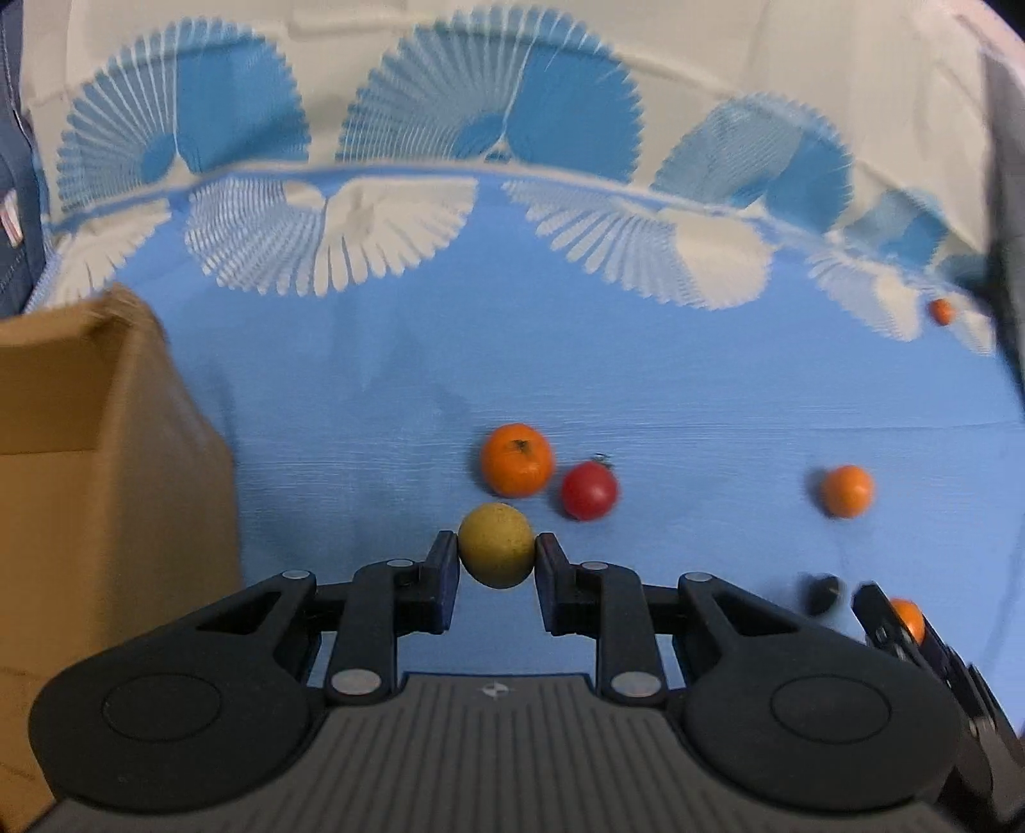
(1) I'm curious how wide the small orange fruit at 517,458 is. (in metres) Leave out the unit.
Solution: 0.037
(2) is the red fruit at 589,484 thinner than 0.05 m across
Solution: yes
(3) For the log: distance between the cardboard box at 119,533 and the small orange fruit at 517,458 (metres)? Leave out the unit.
Solution: 0.179
(4) Let me know the depth of the red fruit at 589,484. (in metres) Leave out the unit.
Solution: 0.238
(5) What distance is the small orange fruit at 517,458 from the camera at (metres)? Leave out the unit.
Solution: 0.236
(6) The cardboard box is how far from the camera (metres)? Leave out the unit.
Solution: 0.103
(7) Could you work out the distance between the red fruit at 589,484 and the yellow fruit at 496,536 (metres)? Leave out the unit.
Solution: 0.115
